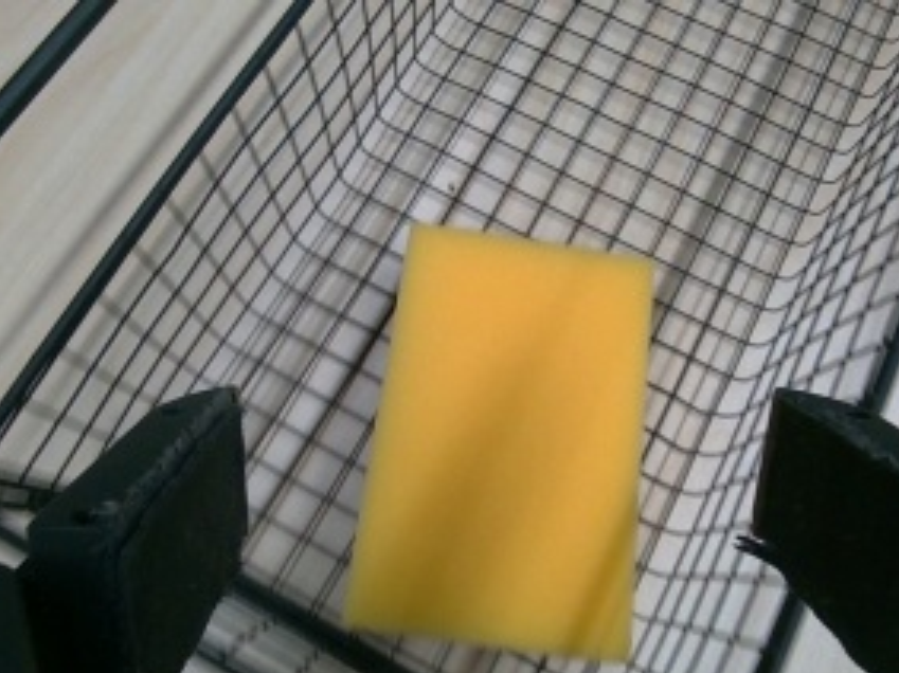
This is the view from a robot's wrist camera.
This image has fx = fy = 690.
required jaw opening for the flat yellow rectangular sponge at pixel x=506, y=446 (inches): 2.6
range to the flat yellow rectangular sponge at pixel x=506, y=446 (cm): 17.1
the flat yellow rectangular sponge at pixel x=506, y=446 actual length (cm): 10.4
